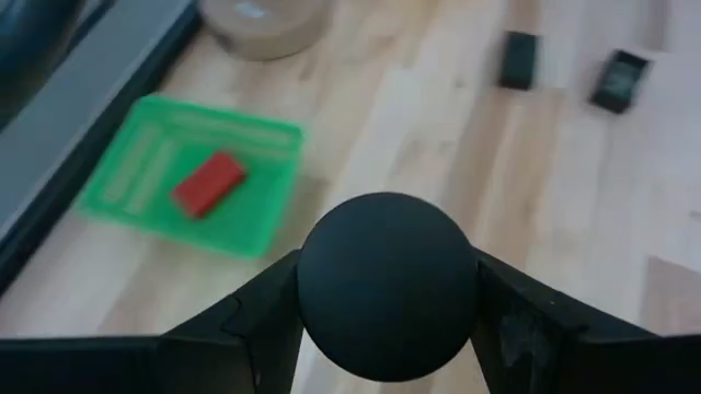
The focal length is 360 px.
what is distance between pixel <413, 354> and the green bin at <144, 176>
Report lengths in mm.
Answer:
approximately 312 mm
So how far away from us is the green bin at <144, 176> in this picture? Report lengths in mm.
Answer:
approximately 314 mm
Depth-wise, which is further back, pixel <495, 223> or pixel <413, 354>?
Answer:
pixel <495, 223>
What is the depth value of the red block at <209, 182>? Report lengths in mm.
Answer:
approximately 314 mm
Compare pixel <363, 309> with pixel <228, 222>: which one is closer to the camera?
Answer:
pixel <363, 309>
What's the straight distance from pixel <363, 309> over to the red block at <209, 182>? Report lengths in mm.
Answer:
approximately 268 mm
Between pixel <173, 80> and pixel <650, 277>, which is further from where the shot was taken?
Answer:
pixel <173, 80>
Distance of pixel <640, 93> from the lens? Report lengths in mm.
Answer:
approximately 344 mm
